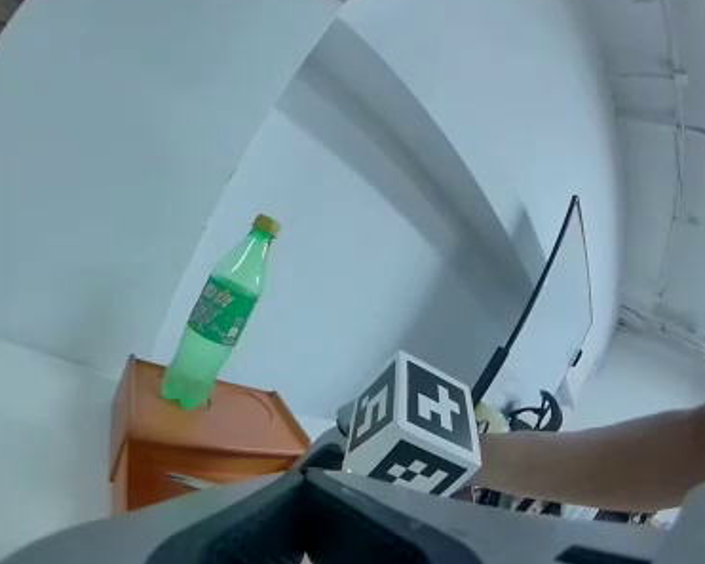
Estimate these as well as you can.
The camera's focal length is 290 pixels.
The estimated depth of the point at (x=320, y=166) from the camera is 66.1 cm.
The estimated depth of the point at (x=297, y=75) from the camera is 57.3 cm.
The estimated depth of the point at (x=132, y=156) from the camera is 30.2 cm.
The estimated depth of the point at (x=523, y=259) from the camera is 103.3 cm.
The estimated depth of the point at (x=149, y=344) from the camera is 35.9 cm.
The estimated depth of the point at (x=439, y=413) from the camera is 16.1 cm.
